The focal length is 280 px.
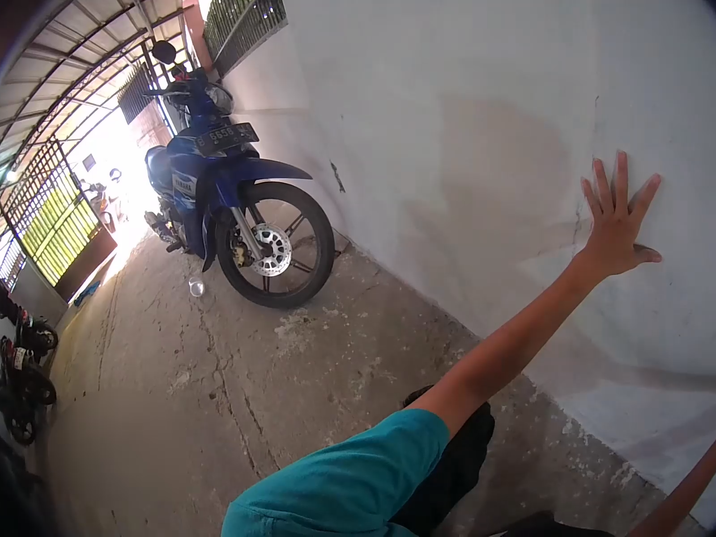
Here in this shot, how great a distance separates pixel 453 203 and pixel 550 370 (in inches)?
21.21

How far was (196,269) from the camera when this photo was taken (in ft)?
5.370

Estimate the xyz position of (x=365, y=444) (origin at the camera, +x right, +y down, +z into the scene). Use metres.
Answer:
(0.004, 0.149, 0.199)

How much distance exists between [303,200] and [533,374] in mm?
1029

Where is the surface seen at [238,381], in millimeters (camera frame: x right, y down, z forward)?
(-498, 457, 986)

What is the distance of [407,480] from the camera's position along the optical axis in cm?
18.2

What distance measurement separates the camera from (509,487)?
0.503 metres

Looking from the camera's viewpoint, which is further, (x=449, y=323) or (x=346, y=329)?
(x=346, y=329)

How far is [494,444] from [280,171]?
1.190 metres

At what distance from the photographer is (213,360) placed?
107.0cm

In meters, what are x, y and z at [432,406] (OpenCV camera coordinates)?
(0.075, 0.143, 0.253)

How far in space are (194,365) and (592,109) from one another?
152.5cm

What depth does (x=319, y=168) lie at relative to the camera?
1118 mm

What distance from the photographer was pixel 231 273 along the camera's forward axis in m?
1.155

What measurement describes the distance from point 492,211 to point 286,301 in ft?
3.037

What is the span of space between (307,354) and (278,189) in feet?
2.130

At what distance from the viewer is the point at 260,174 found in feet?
3.244

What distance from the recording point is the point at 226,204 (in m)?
0.999

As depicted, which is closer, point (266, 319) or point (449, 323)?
point (449, 323)

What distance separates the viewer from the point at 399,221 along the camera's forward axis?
0.826m

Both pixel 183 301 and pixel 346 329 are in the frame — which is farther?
pixel 183 301
